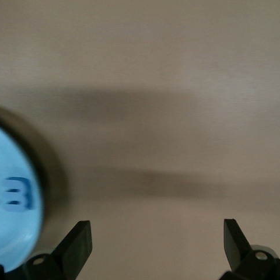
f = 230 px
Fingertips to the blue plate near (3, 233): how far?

Around 201 mm to the blue plate near (3, 233).

